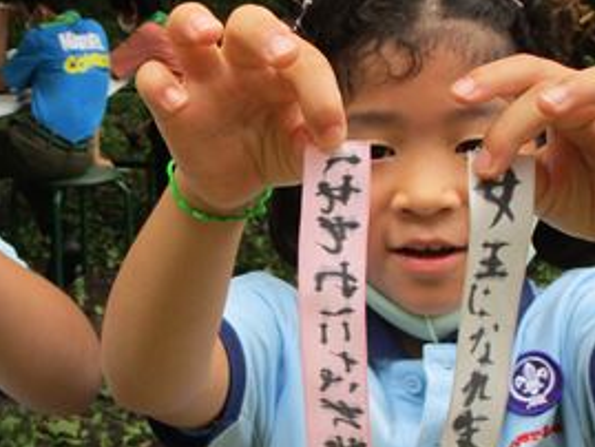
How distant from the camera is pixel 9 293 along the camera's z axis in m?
1.16

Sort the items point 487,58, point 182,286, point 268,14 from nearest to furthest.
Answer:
point 268,14, point 182,286, point 487,58

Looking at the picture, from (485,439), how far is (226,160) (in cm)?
29

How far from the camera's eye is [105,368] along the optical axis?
1.14 metres

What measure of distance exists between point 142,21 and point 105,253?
1.30m

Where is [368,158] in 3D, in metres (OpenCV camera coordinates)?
(0.05, -0.05, 0.92)

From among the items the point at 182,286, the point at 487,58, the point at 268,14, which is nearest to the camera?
the point at 268,14

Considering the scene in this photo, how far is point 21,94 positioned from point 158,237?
516cm

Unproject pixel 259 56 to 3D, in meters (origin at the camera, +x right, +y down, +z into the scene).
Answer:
(-0.03, -0.12, 0.88)

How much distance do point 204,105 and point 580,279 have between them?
24.2 inches

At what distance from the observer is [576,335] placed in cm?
133

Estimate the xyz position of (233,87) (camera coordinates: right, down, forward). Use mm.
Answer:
(-48, -101, 923)

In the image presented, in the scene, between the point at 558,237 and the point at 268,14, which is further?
the point at 558,237

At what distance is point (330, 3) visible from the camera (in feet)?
4.40

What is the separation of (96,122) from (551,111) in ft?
17.2

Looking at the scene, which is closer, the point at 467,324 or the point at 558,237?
the point at 467,324

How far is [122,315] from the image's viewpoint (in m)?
1.07

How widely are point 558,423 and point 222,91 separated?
60cm

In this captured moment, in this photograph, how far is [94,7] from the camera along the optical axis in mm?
12033

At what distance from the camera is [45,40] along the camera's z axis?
5.84 metres

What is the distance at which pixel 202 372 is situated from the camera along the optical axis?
1.12 m

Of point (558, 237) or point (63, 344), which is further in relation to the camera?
point (558, 237)

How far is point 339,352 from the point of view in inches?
36.8
